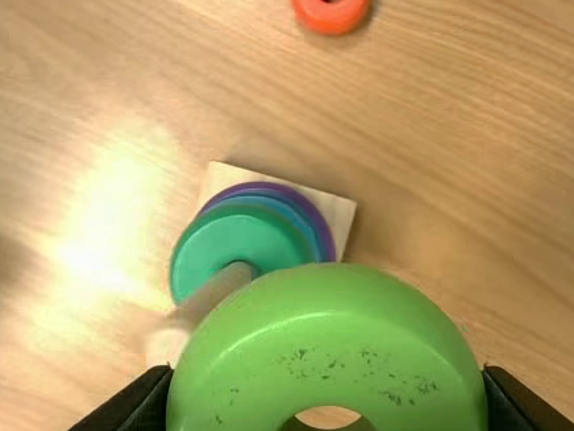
range to pixel x=561, y=327: 0.292 meters.
pixel x=288, y=256-pixel x=460, y=127 closer to camera: Pixel x=288, y=256.
sensor-to-pixel x=537, y=37 distance: 0.281 meters.
pixel x=256, y=24 distance from lens: 0.292 meters.
depth at pixel x=311, y=103: 0.293 meters.
pixel x=421, y=133 z-depth: 0.290 meters.
